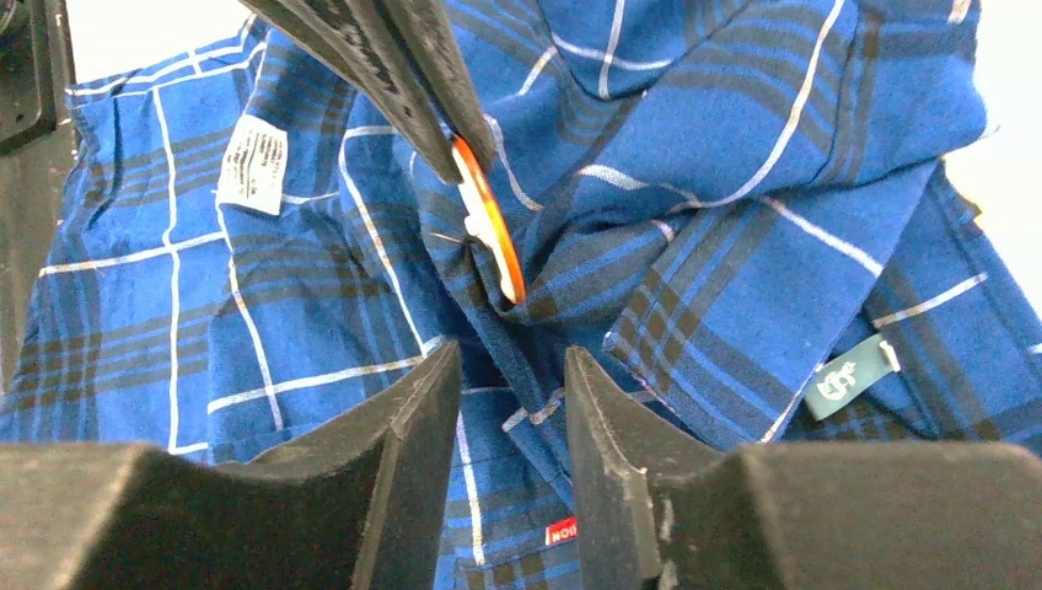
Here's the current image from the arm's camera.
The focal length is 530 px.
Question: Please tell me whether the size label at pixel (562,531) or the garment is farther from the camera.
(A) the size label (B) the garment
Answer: (A) the size label

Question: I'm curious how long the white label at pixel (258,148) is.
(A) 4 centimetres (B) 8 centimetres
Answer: (A) 4 centimetres

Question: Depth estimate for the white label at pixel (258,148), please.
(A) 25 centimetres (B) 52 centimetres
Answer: (A) 25 centimetres

